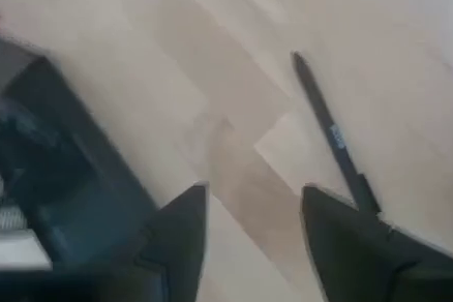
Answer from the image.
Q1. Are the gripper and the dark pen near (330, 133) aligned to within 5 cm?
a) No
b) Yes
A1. a

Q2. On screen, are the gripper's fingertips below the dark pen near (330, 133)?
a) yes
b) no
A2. a

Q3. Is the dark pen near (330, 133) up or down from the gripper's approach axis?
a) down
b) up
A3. a

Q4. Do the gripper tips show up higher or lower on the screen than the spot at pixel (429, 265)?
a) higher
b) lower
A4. a

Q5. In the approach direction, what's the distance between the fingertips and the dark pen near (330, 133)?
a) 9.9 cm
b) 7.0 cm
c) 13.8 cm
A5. c

